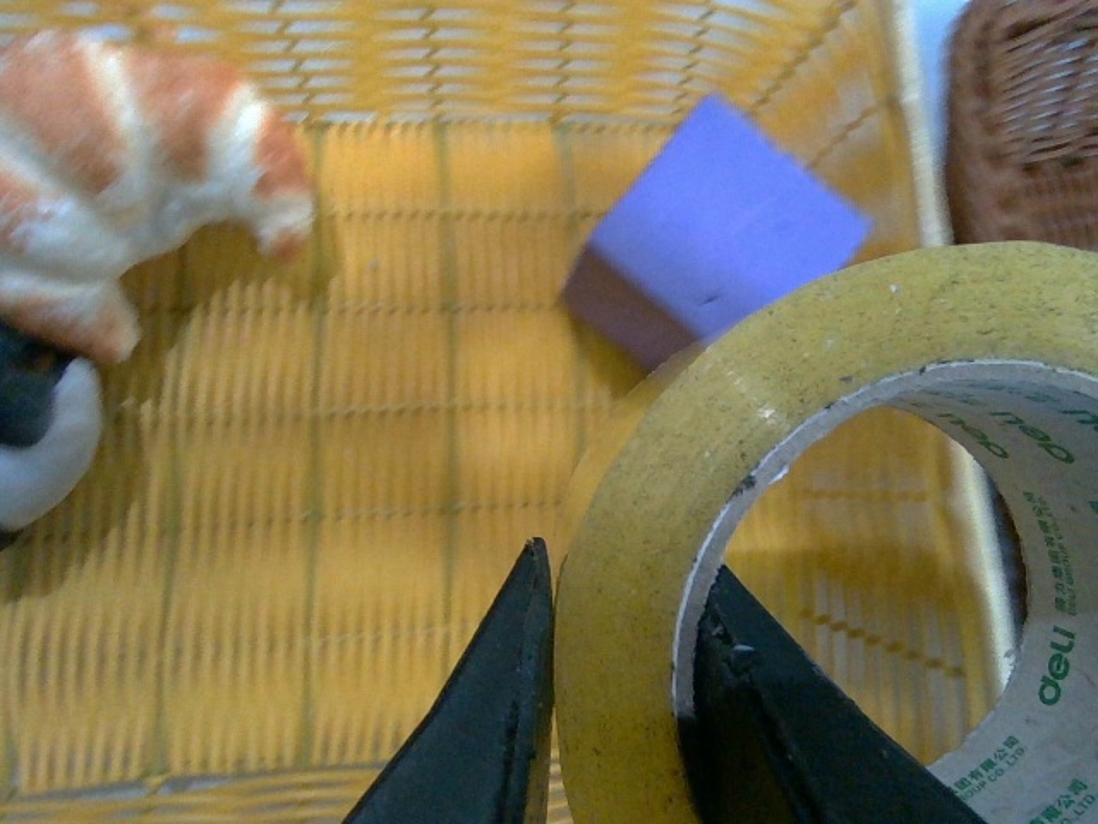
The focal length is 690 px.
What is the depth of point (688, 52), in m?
0.230
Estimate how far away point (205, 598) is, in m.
0.215
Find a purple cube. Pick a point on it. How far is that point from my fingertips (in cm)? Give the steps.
Where the fingertips would meet: pixel (607, 565), depth ≈ 10.2 cm
Purple cube: pixel (721, 224), depth ≈ 18.1 cm
Forward = object depth - fingertip depth = 18.1 - 10.2 = 7.9 cm
Right of the fingertips ≈ 3.7 cm
Down from the fingertips ≈ -7.4 cm
Straight-line distance = √(forward² + right² + down²) = √(7.9² + 3.7² + (-7.4)²) = 11.4 cm
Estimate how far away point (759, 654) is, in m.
0.073
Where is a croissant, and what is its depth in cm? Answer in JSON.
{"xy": [120, 170], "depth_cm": 18.4}
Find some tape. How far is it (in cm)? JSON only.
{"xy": [805, 342], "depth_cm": 8.2}
